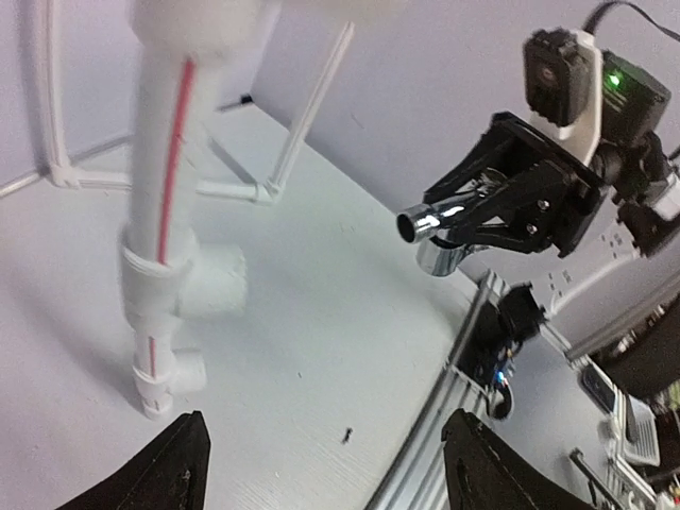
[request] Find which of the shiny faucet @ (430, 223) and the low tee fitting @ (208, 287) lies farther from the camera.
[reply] It would be the shiny faucet.
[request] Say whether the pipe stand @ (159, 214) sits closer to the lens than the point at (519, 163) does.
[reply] yep
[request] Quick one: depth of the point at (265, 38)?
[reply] Its depth is about 77.9 cm.
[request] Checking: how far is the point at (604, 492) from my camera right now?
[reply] 47.1 cm from the camera.
